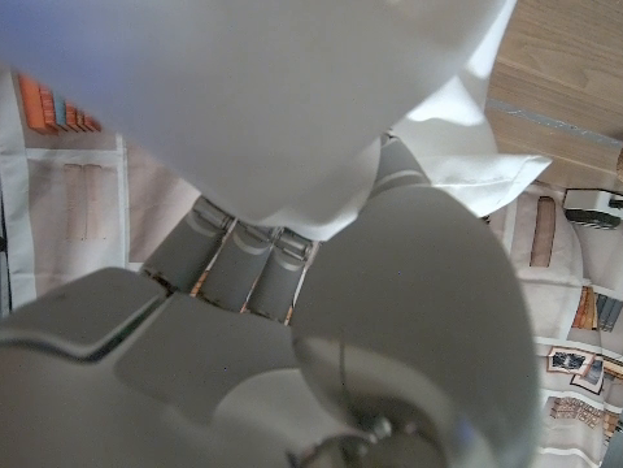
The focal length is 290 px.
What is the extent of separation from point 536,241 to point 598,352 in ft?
1.151

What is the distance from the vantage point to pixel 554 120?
15.91 inches

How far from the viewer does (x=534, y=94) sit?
1.129ft

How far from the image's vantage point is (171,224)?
564 mm

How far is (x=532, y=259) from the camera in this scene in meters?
0.744

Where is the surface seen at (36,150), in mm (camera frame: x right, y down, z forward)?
(-499, -140, 502)

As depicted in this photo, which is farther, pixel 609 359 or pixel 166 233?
pixel 609 359

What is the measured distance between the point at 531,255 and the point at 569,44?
0.616 meters

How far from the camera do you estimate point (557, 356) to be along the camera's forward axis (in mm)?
789

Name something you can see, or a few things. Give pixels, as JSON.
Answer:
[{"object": "tissue", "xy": [262, 78]}]

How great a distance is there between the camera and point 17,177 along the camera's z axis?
498 mm

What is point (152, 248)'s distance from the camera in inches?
22.21

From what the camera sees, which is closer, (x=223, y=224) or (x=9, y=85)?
(x=223, y=224)

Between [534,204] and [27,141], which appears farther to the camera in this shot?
[534,204]

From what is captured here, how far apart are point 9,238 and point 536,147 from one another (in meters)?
0.949

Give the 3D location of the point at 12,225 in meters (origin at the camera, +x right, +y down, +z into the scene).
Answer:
(-0.555, -0.014, 0.505)

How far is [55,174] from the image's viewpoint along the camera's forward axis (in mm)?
512

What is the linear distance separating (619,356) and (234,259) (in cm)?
120.3
